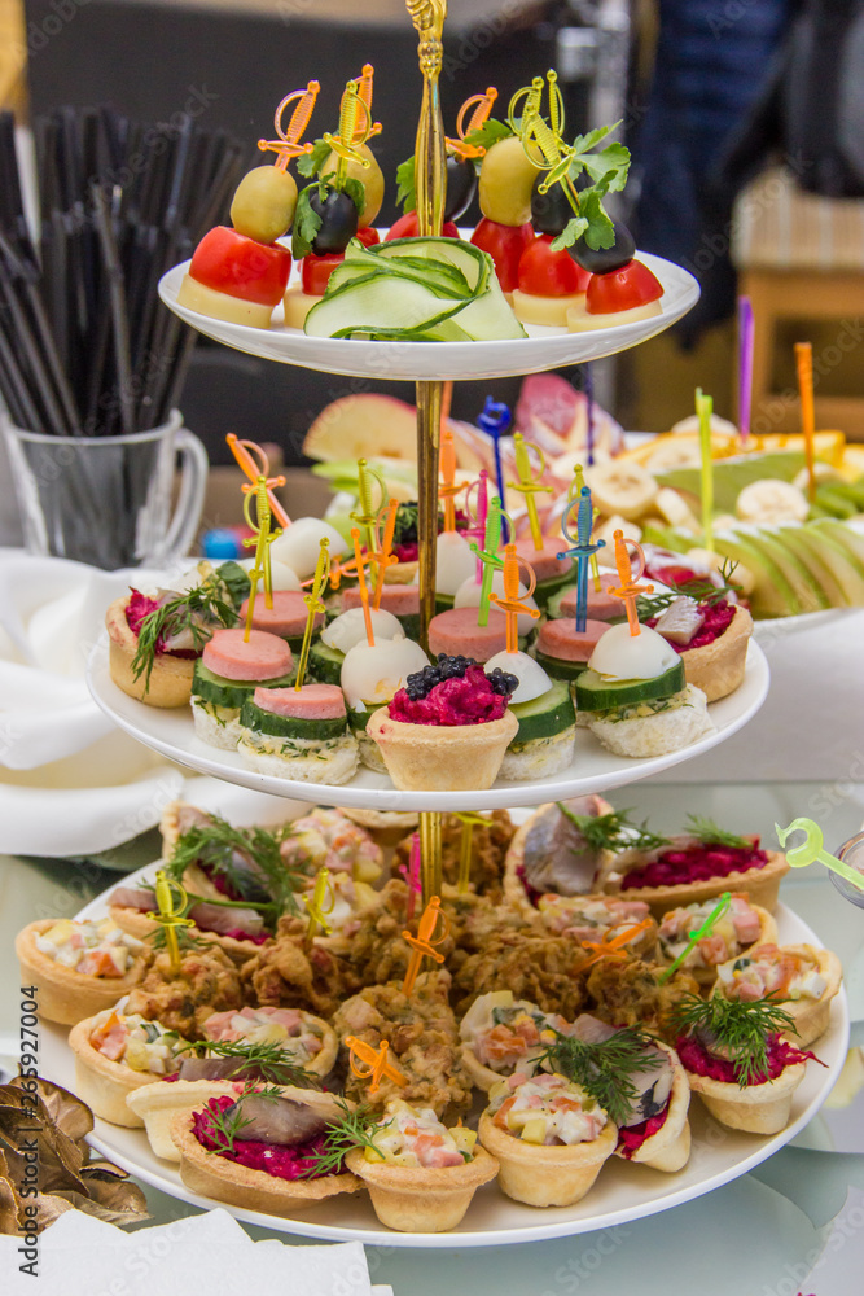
Tell me if the bottom tier plate at (487, 1203) would slide into a 9cm opening without touching the sides.
a. No b. Yes
a
How far away does the filled tartlet at (261, 1150) sit from the point where this was shot?
a. 121cm b. 63cm
b
Along the viewing direction, how far away is the bottom tier plate at (487, 1203)?
a. 122cm b. 34cm c. 18cm d. 64cm
d
